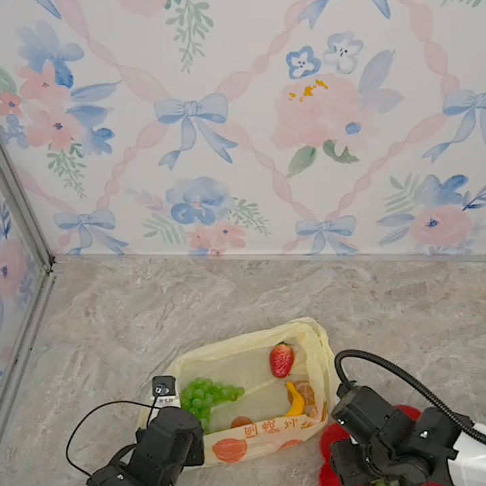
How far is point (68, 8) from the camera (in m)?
0.838
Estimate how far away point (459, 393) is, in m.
0.997
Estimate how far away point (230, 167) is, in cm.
107.1
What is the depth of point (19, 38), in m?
0.867
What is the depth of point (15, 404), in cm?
100.1
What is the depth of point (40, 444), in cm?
93.2
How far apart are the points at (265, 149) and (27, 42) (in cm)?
46.7
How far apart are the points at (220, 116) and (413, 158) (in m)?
0.412
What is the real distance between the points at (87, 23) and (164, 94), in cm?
16.6
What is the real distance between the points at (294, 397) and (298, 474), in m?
0.147
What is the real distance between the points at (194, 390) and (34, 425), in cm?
31.6
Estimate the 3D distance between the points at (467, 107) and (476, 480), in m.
0.743
